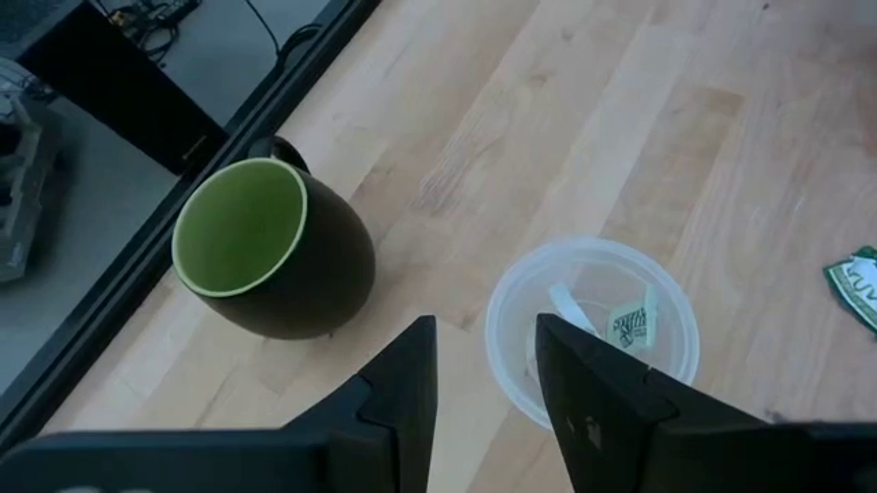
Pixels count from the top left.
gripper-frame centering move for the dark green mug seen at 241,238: Left: 13.6 centimetres, down: 3.1 centimetres.
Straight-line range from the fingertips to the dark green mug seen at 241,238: 21.6 centimetres.
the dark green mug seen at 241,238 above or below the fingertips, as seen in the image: Above.
